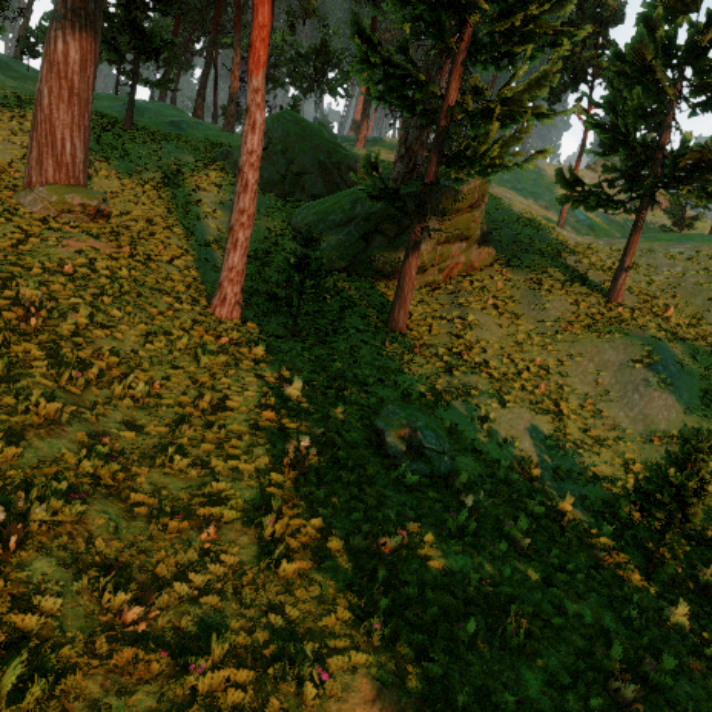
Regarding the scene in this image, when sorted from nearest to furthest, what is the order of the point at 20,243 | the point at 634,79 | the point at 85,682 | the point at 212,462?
the point at 85,682, the point at 212,462, the point at 20,243, the point at 634,79

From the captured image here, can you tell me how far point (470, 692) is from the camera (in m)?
6.81

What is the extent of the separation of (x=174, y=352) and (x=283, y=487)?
4956mm

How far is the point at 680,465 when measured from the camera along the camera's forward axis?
10.9 meters

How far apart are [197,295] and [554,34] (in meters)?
14.7

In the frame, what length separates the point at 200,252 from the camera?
20.1 metres

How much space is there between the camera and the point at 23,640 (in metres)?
5.89

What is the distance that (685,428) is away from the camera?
35.0 feet

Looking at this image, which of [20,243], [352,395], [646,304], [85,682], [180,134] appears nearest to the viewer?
[85,682]

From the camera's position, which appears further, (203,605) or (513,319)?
(513,319)

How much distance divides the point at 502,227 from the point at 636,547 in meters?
23.3

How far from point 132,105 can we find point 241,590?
107ft

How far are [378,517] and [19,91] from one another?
3601 centimetres

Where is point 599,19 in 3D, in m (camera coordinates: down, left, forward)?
(-28.66, -20.68, 38.28)

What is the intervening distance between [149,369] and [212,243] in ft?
38.1

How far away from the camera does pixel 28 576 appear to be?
255 inches

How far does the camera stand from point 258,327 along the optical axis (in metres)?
16.1

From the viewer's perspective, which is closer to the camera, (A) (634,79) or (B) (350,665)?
(B) (350,665)

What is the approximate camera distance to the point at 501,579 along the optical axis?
8.96 metres

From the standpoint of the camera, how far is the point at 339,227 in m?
23.2

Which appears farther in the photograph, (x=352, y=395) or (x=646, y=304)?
(x=646, y=304)

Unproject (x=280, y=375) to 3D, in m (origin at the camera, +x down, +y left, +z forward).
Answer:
(0.46, 1.96, 13.26)

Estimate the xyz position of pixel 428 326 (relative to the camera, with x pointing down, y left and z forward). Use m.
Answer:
(-1.24, -2.94, 19.22)
